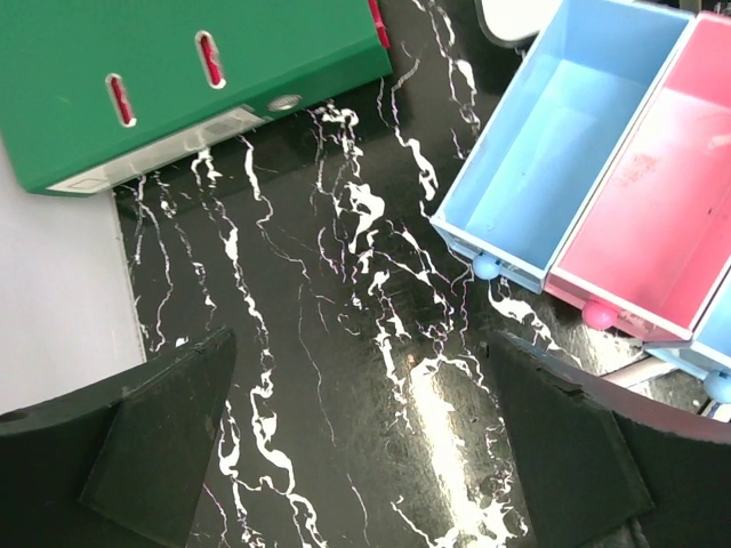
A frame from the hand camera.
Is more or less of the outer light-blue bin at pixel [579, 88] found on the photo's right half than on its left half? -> More
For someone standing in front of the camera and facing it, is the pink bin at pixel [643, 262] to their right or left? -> Left
